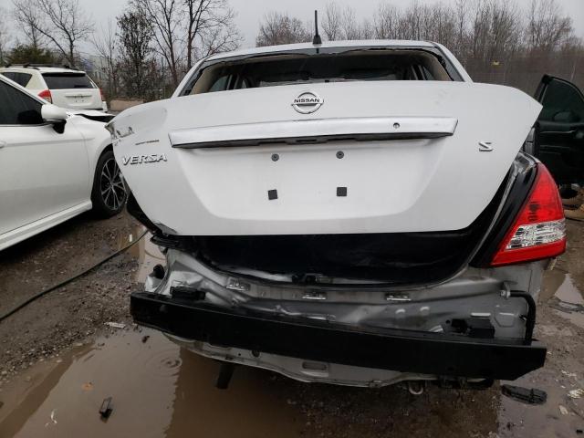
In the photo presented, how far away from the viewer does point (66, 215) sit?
412cm

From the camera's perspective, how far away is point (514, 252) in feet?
5.07

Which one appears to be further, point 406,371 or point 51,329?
point 51,329

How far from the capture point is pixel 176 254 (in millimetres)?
1930

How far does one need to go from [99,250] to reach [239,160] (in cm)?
302

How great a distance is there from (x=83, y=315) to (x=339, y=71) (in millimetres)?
2465

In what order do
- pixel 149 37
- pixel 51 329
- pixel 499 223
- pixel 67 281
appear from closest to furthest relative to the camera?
1. pixel 499 223
2. pixel 51 329
3. pixel 67 281
4. pixel 149 37

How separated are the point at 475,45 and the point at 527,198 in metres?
27.3

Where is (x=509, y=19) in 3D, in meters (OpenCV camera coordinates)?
(12.71, -11.64, 25.48)

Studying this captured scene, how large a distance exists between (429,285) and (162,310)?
104 cm

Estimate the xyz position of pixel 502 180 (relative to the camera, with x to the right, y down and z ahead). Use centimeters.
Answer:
(73, -13, 152)

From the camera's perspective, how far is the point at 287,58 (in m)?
2.95

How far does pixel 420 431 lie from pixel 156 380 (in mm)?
1426

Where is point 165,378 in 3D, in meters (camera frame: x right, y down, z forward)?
(-0.71, 0.90, 2.47)

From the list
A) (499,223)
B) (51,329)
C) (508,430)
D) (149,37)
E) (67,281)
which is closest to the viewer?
(499,223)

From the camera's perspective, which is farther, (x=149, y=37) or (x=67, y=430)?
(x=149, y=37)

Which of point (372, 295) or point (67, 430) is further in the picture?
point (67, 430)

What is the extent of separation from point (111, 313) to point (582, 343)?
10.4 feet

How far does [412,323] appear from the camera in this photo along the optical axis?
167cm

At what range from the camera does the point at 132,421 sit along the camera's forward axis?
216 cm

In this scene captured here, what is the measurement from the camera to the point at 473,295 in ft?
5.40

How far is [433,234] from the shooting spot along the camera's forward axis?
1.76 metres

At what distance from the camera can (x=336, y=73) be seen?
300cm
